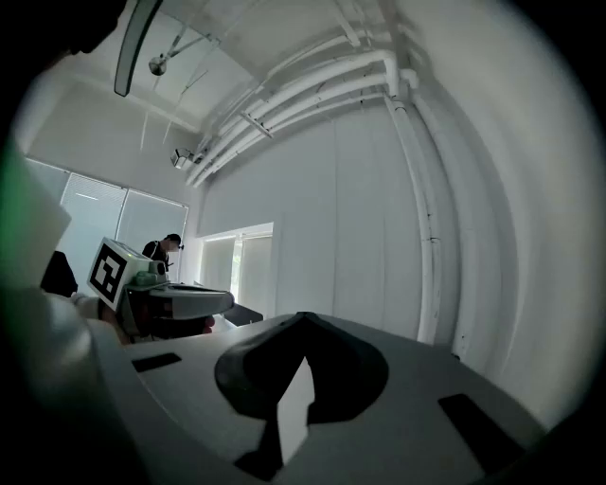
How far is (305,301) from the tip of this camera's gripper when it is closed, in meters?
0.932

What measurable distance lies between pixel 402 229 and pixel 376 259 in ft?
0.741

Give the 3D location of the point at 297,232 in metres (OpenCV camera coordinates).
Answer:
(-0.055, -0.072, 1.102)

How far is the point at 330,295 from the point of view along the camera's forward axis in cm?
87.5

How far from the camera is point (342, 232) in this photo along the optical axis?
0.910m

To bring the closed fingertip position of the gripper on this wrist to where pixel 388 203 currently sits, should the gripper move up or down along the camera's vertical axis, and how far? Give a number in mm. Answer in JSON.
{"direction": "up", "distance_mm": 287}

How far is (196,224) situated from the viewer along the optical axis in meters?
2.508

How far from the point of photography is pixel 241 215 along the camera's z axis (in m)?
1.599

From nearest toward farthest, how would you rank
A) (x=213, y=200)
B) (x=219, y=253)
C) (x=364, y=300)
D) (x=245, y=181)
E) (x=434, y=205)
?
(x=434, y=205) < (x=364, y=300) < (x=245, y=181) < (x=219, y=253) < (x=213, y=200)

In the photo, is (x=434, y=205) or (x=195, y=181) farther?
(x=195, y=181)

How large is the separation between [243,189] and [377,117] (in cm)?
164.8

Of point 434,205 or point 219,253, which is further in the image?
point 219,253

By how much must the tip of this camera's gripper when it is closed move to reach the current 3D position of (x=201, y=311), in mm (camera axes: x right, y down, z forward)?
(-119, 32, 36)

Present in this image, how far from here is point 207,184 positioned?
270.6 cm

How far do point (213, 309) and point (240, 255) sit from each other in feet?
5.673

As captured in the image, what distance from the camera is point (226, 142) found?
56.93 inches

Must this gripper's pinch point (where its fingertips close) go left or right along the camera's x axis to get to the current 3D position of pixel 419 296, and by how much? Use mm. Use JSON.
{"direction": "right", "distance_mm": 609}

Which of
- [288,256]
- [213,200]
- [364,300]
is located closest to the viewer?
[364,300]

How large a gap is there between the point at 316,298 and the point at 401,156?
1112mm

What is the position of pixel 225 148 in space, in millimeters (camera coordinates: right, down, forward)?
(-1116, -1324, 1659)

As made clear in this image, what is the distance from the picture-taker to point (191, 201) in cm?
244.4

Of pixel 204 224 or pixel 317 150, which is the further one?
pixel 204 224

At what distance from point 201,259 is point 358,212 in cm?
297.9

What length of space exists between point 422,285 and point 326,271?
561mm

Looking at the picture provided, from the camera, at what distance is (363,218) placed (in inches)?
33.45

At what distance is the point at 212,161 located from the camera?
6.231ft

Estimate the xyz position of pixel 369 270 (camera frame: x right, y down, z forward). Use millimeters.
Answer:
(375, 165, 777)
